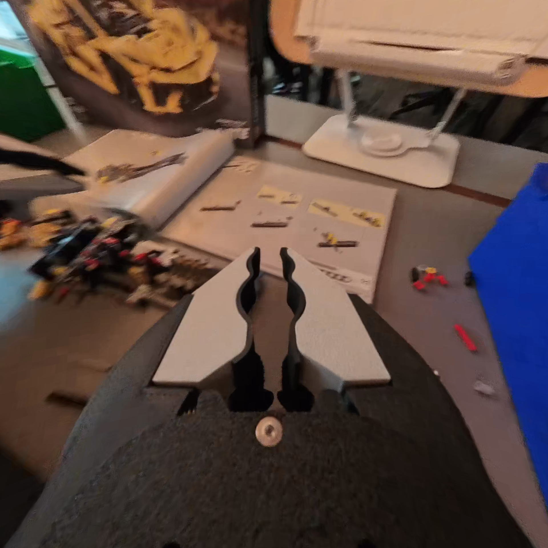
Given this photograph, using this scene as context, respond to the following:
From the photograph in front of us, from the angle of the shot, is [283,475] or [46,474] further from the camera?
[46,474]

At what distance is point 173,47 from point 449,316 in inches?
18.59

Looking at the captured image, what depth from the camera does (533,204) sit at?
176mm

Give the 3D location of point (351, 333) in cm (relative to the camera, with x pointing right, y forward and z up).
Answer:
(2.6, 7.7, -2.0)

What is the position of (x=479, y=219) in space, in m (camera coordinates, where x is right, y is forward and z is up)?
(0.258, 0.288, 0.069)

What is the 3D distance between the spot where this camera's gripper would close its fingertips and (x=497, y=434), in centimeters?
20.9

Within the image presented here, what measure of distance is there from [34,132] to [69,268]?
404 mm

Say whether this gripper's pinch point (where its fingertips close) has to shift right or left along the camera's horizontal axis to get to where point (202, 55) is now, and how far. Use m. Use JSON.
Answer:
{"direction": "left", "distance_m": 0.095}

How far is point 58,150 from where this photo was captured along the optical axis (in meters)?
0.408

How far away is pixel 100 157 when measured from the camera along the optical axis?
388 millimetres

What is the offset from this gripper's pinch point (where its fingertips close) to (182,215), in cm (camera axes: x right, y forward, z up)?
(-11.9, 14.8, 6.2)

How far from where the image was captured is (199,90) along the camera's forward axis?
0.346 meters

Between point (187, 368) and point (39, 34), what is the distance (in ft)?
1.930

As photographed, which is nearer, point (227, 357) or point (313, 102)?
point (227, 357)

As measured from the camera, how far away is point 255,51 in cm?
31.0

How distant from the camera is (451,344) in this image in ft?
0.667

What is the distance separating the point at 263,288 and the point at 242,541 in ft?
0.674

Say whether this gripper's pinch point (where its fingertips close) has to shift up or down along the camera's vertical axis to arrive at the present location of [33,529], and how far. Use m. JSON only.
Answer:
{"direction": "down", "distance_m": 0.060}

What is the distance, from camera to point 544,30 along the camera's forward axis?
192 mm

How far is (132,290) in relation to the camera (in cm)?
23.4

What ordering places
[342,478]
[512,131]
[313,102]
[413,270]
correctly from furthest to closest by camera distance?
[313,102] → [512,131] → [413,270] → [342,478]

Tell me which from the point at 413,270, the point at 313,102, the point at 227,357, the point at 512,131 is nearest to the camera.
the point at 227,357

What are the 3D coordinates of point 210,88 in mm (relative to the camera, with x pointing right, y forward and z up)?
(-94, 339, 273)

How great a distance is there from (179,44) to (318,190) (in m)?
0.269

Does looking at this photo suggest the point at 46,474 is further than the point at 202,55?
No

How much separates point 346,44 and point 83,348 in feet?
1.319

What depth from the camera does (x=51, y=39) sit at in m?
0.352
